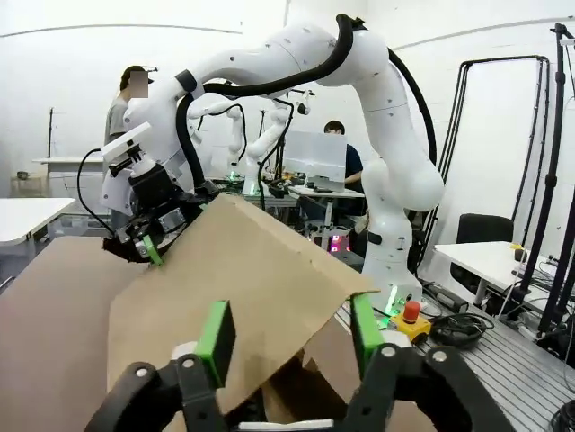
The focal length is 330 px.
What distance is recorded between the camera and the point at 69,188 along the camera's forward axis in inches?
116.32

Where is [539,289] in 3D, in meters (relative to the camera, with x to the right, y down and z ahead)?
(0.769, 0.209, 0.773)

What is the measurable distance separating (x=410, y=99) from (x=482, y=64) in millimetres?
923

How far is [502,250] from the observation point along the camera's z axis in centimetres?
120.1

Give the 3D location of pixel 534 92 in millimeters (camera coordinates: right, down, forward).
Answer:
(1885, -988, 1851)

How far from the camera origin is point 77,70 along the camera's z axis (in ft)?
9.63

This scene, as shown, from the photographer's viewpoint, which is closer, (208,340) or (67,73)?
(208,340)

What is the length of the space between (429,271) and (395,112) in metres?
2.41

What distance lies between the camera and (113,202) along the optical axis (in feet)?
1.42

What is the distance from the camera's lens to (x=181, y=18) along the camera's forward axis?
3.14 metres

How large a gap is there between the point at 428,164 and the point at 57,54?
4.11 m

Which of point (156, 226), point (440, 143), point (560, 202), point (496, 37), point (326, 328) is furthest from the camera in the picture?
point (440, 143)

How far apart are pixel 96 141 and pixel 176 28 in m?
1.61

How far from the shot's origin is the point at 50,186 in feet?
9.40

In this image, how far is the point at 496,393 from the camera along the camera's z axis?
19.79 inches

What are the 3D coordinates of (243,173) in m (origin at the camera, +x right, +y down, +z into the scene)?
(-0.409, -0.431, 2.897)

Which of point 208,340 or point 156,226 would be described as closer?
point 208,340

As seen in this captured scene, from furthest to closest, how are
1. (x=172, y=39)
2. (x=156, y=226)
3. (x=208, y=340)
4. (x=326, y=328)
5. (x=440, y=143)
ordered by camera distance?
(x=172, y=39) > (x=440, y=143) > (x=326, y=328) > (x=156, y=226) > (x=208, y=340)

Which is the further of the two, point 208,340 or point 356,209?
point 356,209

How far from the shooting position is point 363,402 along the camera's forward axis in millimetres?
83

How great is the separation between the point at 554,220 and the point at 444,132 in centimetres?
134.6

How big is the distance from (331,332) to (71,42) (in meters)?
4.14

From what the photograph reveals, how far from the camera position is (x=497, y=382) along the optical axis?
0.54 meters
